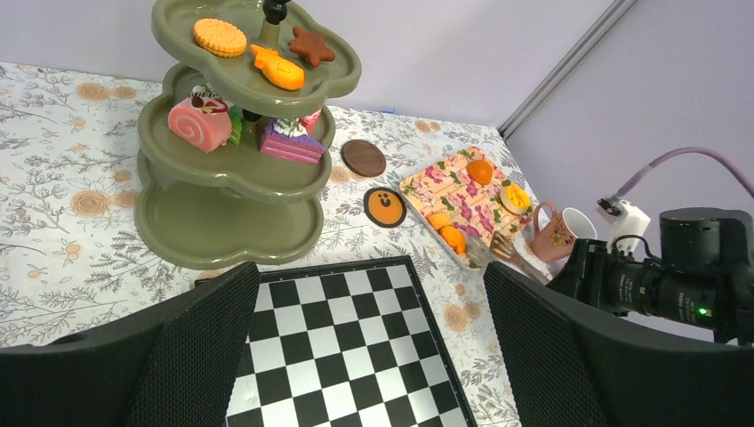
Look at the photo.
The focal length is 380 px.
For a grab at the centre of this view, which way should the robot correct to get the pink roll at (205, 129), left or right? left
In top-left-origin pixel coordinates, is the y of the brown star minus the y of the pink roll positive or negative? negative
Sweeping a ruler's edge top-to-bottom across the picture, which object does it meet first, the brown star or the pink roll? the brown star
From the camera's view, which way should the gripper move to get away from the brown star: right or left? right
